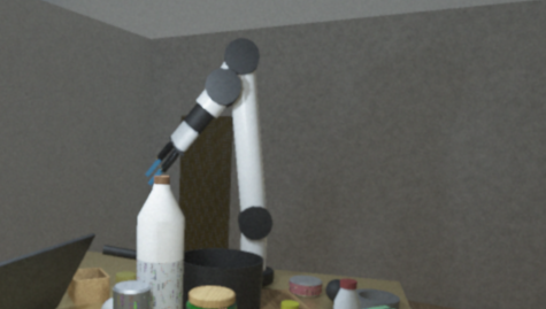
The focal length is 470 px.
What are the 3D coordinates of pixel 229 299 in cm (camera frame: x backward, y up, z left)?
(-73.9, -23.8, 7.2)

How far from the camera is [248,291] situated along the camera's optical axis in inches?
39.02

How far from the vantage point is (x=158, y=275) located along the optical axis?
82.0 centimetres

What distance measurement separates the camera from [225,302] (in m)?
0.73

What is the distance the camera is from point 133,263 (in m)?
1.40

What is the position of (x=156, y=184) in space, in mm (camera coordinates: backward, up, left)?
(-849, -58, 217)

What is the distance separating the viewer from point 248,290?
99.1cm

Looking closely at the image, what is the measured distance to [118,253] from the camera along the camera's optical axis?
0.98 metres

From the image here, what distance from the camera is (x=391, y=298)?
1134 millimetres

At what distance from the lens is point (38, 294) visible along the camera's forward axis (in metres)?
0.84

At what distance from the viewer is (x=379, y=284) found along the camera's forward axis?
1.34m
